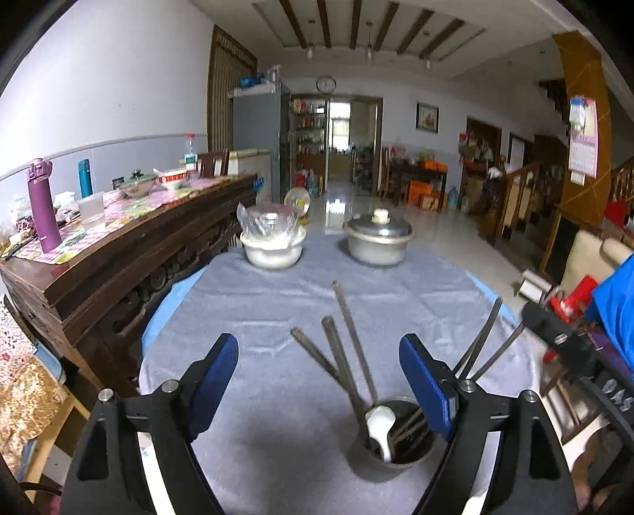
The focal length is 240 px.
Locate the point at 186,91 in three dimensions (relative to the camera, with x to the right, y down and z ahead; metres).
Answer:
(-1.208, -1.670, 1.540)

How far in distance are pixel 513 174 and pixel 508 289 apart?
5.513 ft

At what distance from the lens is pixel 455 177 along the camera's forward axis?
4181 millimetres

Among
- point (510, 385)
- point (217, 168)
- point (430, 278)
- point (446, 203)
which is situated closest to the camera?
point (510, 385)

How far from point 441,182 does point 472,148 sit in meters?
1.45

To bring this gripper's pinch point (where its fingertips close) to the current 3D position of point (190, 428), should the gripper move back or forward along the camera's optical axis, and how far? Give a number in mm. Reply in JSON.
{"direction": "back", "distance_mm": 68}

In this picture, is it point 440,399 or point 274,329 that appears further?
point 274,329

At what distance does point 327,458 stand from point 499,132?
610.7 cm

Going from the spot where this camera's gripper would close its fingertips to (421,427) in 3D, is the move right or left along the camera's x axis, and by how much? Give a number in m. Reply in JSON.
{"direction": "right", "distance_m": 0.108}

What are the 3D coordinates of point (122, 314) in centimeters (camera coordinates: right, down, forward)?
(-38.7, 8.4, 36.6)

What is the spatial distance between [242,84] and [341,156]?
9.310 feet

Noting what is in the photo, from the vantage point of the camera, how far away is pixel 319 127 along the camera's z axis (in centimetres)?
419.8

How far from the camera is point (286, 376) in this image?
357mm

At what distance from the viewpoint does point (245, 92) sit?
2349mm

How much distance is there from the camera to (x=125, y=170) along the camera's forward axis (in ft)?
3.77

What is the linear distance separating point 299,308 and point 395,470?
38.3cm

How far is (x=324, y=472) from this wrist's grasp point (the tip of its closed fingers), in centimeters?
22.8

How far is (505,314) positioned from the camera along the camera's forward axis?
1.562 feet

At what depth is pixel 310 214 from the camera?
3267 mm

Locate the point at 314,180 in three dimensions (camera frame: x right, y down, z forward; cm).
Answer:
(-3.9, -168.5, 424.3)

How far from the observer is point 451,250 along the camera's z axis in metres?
2.35

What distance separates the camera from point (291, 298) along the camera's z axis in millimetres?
539

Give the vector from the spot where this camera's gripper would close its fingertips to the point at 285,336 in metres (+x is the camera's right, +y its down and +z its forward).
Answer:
(-0.056, 0.084, 0.307)

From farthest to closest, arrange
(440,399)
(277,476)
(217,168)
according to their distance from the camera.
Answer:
(217,168), (277,476), (440,399)

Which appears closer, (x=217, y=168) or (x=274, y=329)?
(x=274, y=329)

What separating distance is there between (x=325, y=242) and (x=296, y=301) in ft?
1.14

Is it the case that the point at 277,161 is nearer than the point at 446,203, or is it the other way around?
the point at 277,161
